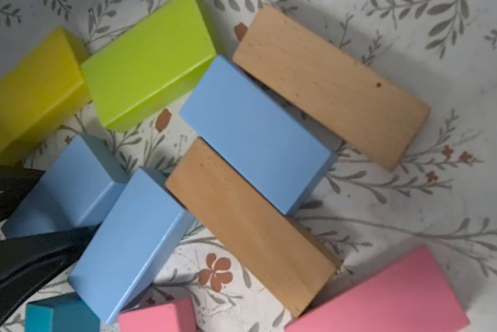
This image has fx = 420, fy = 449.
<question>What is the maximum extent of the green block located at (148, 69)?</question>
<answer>I'd put the green block located at (148, 69) at 0.062 m.</answer>
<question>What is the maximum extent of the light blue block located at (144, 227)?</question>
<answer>I'd put the light blue block located at (144, 227) at 0.060 m.</answer>
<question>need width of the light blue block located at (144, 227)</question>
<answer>0.031 m, roughly.</answer>
